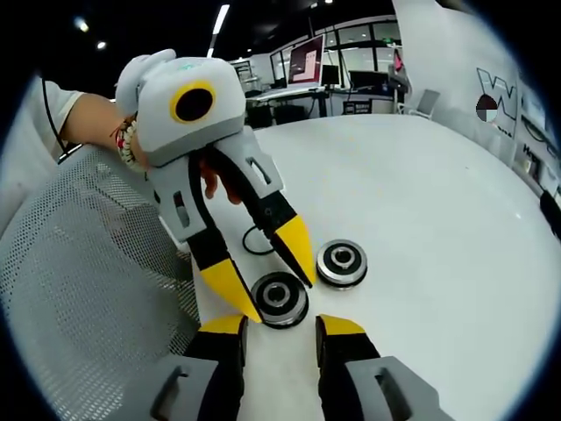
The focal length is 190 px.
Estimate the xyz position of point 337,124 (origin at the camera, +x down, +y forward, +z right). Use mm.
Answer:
(-303, 492, 167)

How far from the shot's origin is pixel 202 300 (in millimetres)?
146

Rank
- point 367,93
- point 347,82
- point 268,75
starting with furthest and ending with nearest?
point 268,75 → point 347,82 → point 367,93

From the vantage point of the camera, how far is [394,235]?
172 mm

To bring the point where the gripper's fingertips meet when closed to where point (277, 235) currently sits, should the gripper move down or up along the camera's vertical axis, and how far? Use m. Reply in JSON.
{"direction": "up", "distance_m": 0.054}

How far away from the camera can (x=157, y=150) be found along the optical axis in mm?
87

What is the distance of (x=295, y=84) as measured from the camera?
26.03 inches

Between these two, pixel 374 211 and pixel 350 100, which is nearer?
pixel 374 211

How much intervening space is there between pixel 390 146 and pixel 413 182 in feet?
0.556

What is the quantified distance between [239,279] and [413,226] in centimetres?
19.3

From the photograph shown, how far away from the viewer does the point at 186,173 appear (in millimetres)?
111

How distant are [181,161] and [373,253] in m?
0.181

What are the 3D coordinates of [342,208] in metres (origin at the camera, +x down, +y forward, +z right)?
(-0.018, 0.213, 0.071)

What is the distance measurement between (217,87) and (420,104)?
2.362 metres

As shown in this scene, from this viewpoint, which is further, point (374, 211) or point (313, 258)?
point (374, 211)

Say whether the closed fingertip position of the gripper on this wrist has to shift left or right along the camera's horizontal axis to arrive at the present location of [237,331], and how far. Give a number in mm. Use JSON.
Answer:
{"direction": "left", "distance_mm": 28}

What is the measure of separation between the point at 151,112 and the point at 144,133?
0.042ft

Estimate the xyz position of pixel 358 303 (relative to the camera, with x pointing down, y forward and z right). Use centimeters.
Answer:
(6.3, 12.9, 6.0)

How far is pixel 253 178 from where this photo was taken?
0.125 m

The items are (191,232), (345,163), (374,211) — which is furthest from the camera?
(345,163)

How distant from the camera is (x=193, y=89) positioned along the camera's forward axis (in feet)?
0.246

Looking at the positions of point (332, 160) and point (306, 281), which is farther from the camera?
point (332, 160)

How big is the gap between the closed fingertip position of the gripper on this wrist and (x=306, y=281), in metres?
0.025

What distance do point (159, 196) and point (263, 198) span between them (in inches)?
2.90

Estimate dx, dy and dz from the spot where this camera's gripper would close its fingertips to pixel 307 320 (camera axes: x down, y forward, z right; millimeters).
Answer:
(12, 1, 15)

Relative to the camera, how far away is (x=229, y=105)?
96mm

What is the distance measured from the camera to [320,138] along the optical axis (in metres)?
0.405
